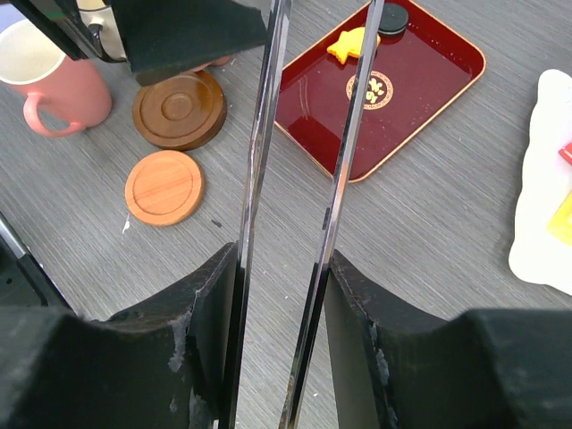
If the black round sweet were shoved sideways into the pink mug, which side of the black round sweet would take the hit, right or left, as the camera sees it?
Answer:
left
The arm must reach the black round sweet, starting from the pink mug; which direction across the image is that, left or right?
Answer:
right
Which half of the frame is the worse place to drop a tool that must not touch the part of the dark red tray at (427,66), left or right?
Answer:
right
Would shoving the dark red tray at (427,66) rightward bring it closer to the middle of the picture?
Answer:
no
